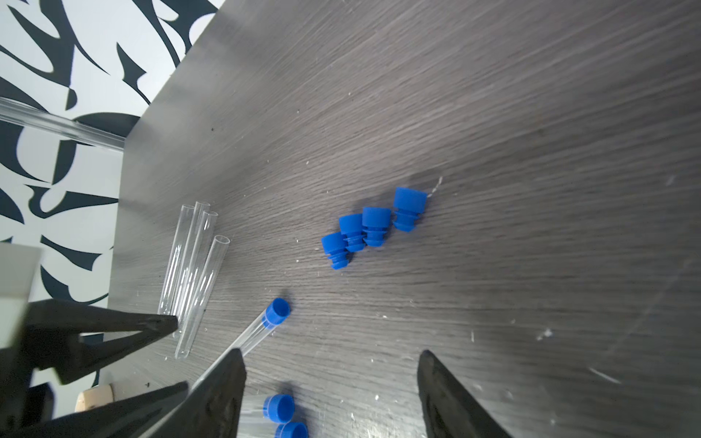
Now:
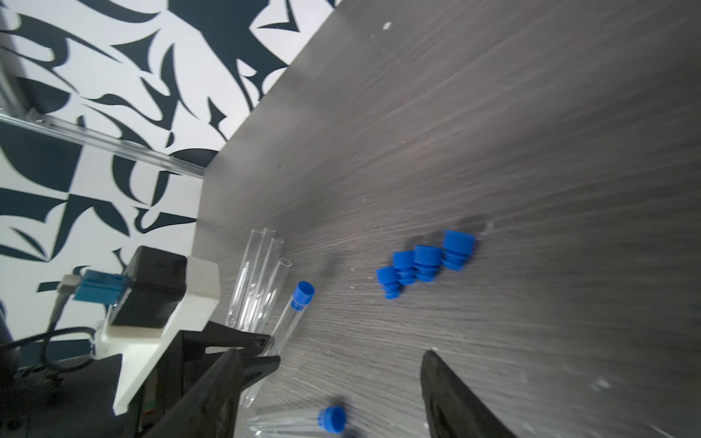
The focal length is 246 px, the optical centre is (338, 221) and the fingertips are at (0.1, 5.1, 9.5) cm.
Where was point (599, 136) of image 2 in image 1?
[548, 77]
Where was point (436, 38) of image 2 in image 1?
out of view
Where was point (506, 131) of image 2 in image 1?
[457, 76]
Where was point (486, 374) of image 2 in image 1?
[436, 337]
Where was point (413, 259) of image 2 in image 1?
[361, 223]
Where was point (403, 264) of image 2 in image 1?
[351, 228]
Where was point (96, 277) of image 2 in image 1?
out of view
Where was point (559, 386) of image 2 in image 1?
[506, 341]
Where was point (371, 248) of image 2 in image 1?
[317, 215]
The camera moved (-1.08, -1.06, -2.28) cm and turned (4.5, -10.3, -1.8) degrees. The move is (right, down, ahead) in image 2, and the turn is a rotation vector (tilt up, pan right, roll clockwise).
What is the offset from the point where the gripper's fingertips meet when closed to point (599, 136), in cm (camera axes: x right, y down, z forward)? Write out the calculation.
Match in image 1: (548, 77)
Lens distortion: small
Corrected for the turn = (548, 77) rotated by (-4.5, 10.3, 1.8) degrees = (631, 85)
Parallax in y = 85 - 136 = -51 px
Pixels from centre = 85 - 221 = -136 px
Depth = (focal length * move down - pixels from centre * move ahead) / parallax = (246 * (-1.06) - (-136) * (-2.28)) / (-51) = (-260.76 - 310.08) / (-51) = -570.84 / (-51) = 11.2 cm
Right of the camera: about 11.9 cm
Down from the camera: about -3.6 cm
Offset = (right, down, depth) - fingertips = (11.9, -3.6, 11.2) - (0.1, 5.1, 9.5) = (11.8, -8.7, 1.7) cm
Between the fingers? no
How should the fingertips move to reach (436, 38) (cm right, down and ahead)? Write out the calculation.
Match in image 1: out of view, so can't triangulate
Depth by eye: about 20.1 cm
Right of the camera: about 8.0 cm
Down from the camera: about -14.0 cm
Offset = (right, down, depth) - fingertips = (8.0, -14.0, 20.1) - (0.1, 5.1, 9.5) = (7.9, -19.1, 10.6) cm
Between the fingers? no
